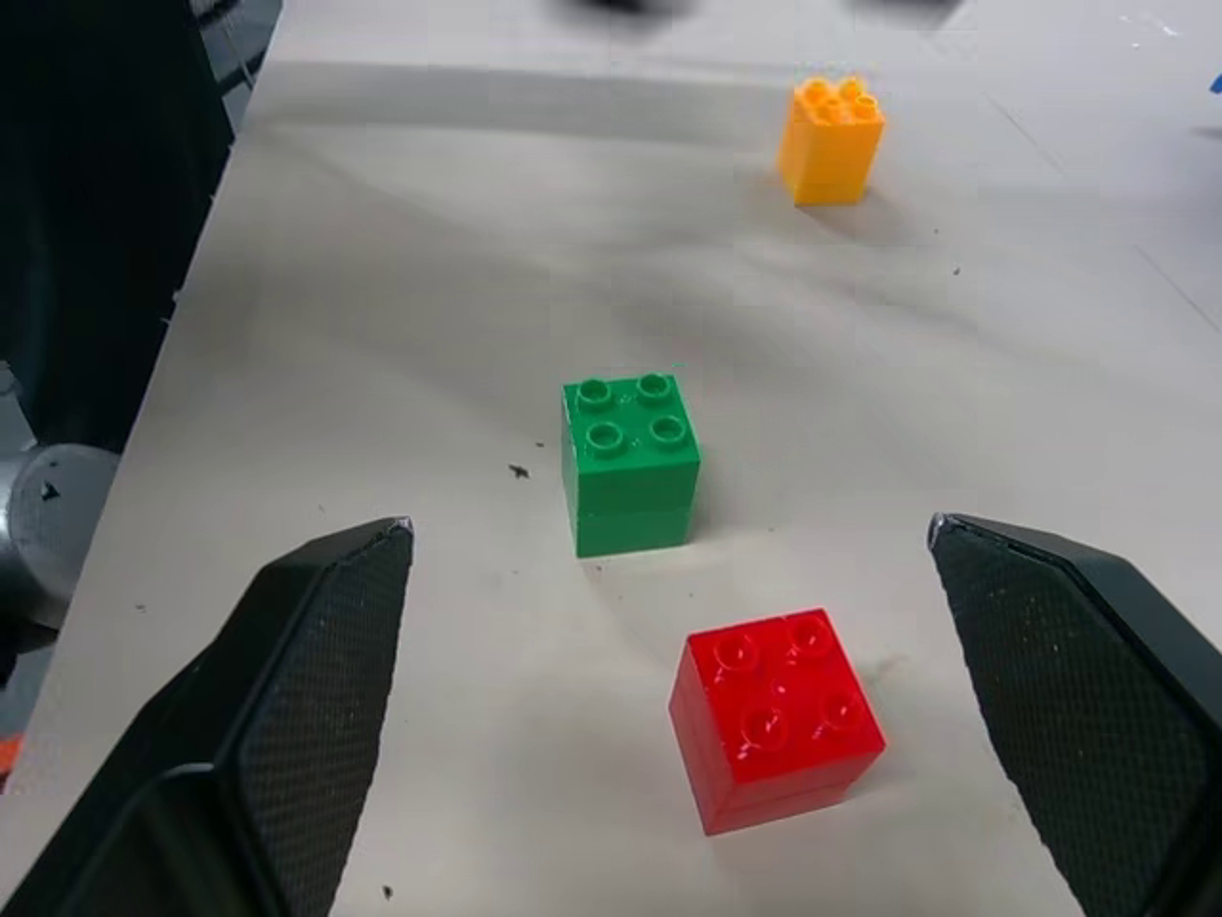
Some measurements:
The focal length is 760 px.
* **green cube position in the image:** [632, 467]
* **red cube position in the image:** [776, 717]
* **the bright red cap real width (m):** not in frame
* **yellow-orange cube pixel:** [833, 136]
